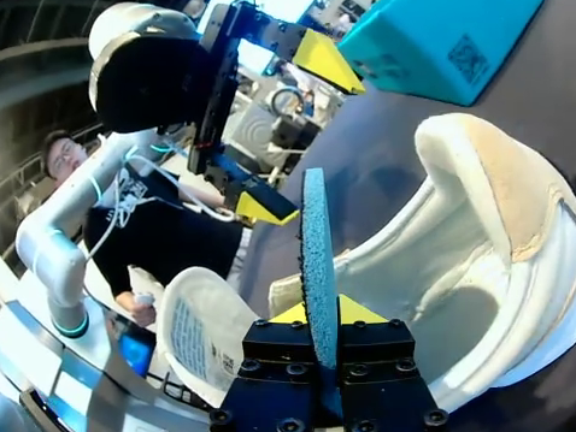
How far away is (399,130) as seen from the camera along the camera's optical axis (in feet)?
1.079

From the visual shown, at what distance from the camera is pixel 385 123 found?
0.386 m

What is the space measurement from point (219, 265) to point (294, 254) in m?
0.553

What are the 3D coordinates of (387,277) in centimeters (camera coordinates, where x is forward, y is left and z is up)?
(12.7, -5.3, -3.4)

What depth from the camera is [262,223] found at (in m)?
0.880

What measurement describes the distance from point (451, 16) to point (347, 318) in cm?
28.1

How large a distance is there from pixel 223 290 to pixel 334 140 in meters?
0.561

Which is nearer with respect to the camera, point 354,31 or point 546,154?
point 546,154

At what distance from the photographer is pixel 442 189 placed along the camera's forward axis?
88 millimetres

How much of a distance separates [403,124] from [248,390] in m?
0.371

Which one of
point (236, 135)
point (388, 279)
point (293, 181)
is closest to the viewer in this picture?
point (388, 279)

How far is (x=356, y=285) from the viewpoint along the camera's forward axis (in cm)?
13.0

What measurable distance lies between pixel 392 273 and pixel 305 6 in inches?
65.16

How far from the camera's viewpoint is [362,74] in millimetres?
466

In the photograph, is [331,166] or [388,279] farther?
[331,166]

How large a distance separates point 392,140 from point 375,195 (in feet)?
0.322

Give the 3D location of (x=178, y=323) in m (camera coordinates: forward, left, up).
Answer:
(0.092, 0.047, -0.044)

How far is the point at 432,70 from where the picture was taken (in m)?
0.203

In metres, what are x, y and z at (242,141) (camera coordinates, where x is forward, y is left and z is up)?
(3.241, 0.620, 0.976)

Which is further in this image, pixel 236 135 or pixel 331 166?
pixel 236 135

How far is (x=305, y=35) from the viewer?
10.4cm

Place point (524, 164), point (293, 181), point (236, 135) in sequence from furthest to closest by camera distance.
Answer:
point (236, 135) > point (293, 181) > point (524, 164)

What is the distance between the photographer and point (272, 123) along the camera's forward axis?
3.031m
